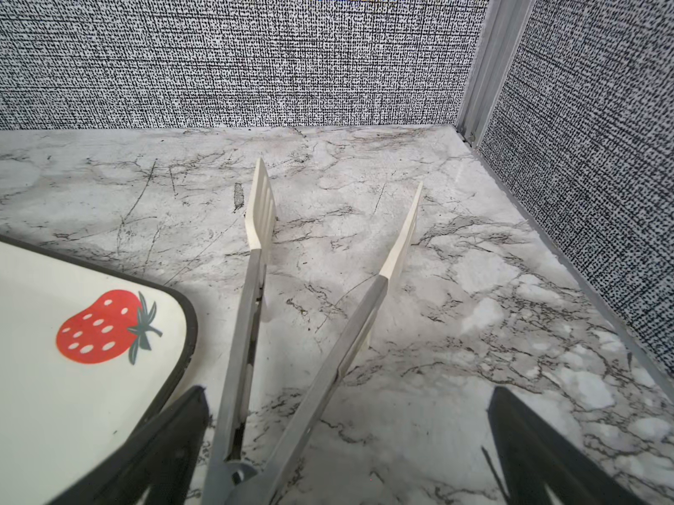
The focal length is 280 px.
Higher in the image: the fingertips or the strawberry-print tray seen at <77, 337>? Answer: The strawberry-print tray seen at <77, 337>.
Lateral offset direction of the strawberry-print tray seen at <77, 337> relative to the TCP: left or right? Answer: Left.
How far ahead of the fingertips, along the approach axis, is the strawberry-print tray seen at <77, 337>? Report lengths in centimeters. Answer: 7.5 cm.
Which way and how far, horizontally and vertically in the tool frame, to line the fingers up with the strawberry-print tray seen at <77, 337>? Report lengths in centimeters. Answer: 17.1 cm to the left, then 4.4 cm down.
